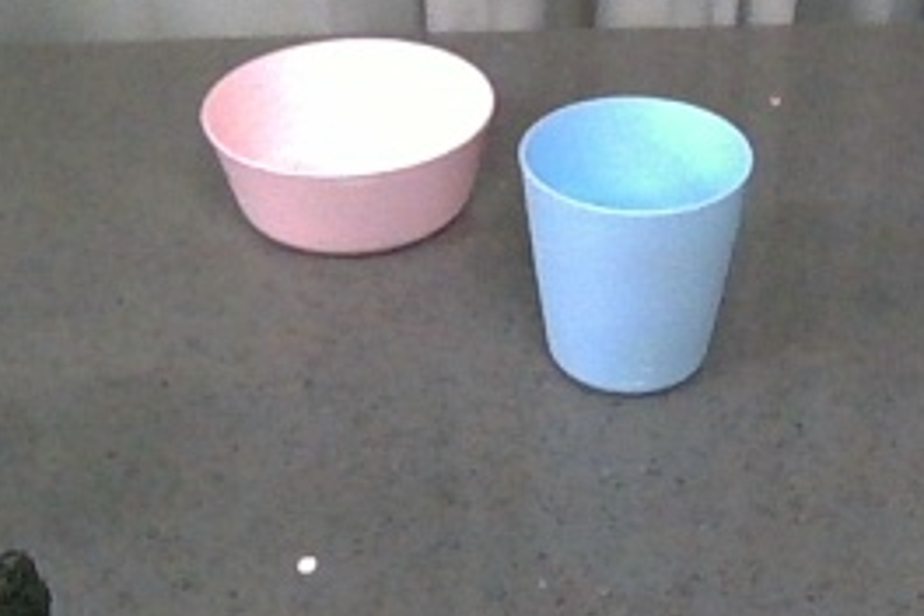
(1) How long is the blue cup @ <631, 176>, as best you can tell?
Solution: 10 centimeters.
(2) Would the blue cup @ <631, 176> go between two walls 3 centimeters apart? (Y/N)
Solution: N.
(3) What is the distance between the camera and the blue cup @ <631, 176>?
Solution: 51 centimeters.
